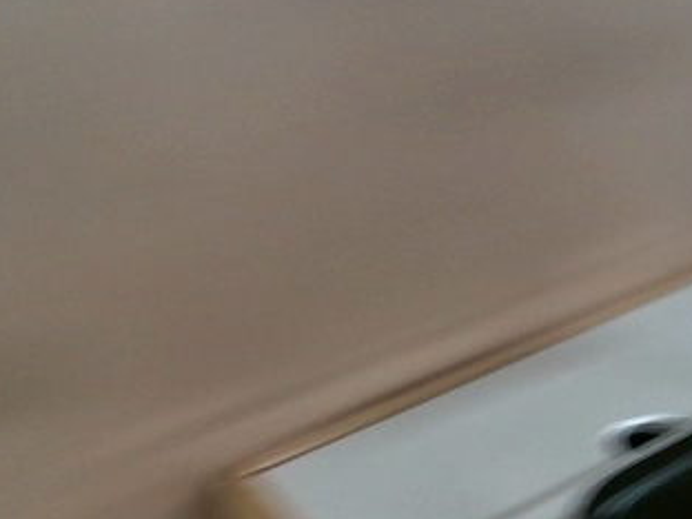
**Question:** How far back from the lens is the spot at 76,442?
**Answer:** about 363 millimetres

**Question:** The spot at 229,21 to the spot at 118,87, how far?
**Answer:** about 51 millimetres

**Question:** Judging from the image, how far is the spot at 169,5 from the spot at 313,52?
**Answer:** about 64 millimetres

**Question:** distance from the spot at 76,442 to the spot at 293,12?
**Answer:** about 201 millimetres

